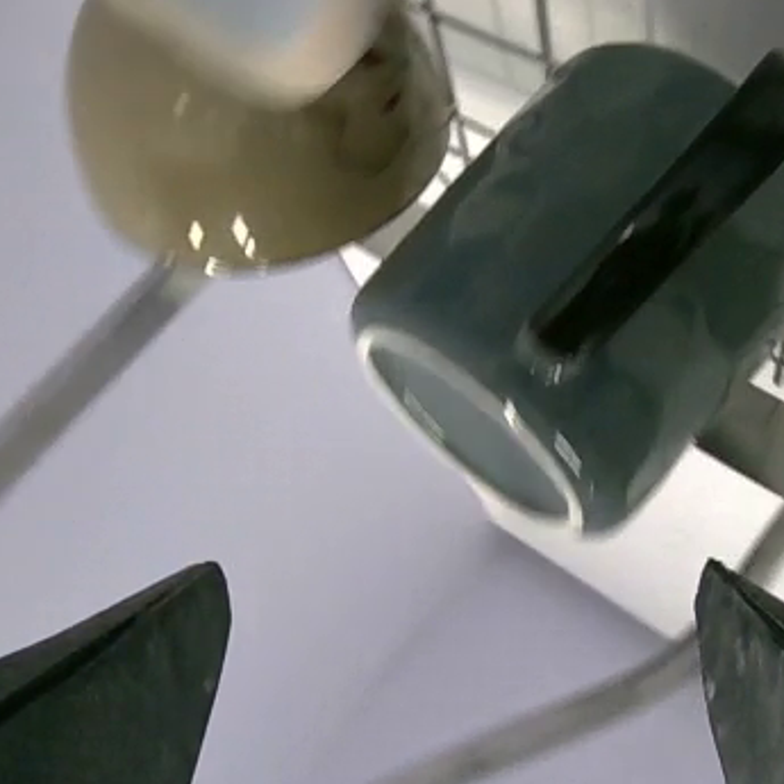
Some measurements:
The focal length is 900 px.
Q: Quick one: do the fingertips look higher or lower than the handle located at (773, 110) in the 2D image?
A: Lower.
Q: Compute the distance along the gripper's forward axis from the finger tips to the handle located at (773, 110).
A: 7.8 cm.
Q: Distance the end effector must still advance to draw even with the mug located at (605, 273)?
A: 6.0 cm.
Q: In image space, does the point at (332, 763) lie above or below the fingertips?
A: Below.
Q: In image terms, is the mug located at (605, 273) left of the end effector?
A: No.
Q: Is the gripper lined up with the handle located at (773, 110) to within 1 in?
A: No.
